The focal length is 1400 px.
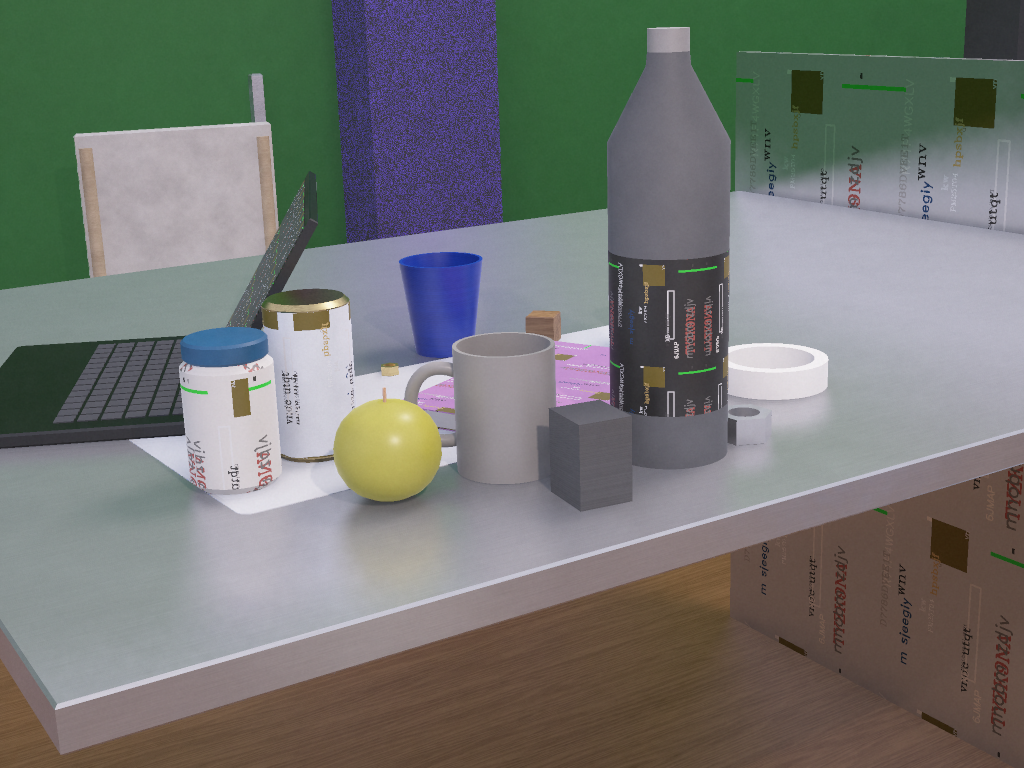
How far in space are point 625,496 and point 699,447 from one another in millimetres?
92

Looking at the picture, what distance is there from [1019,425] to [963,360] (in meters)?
0.20

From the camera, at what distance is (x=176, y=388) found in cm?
122.6

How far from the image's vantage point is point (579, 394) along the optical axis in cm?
116.0

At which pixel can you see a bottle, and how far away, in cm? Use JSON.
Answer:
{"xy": [670, 262], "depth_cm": 98.1}

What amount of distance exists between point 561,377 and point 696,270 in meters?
0.25

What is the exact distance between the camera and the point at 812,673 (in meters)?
2.35

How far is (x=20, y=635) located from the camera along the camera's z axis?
0.79 m

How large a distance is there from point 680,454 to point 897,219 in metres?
1.13

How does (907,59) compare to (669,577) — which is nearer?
(907,59)

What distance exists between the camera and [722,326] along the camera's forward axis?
39.89 inches

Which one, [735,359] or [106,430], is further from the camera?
[735,359]

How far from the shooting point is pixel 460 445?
3.334 feet

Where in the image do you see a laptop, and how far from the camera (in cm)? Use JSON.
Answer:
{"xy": [130, 369], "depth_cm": 129.3}

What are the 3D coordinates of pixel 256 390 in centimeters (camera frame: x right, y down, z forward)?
(-17.9, 0.5, 98.3)

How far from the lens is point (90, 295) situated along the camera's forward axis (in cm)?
168.9

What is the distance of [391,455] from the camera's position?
3.086ft

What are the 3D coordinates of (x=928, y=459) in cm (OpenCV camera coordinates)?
(30.6, 5.6, 103.2)

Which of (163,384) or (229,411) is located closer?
(229,411)
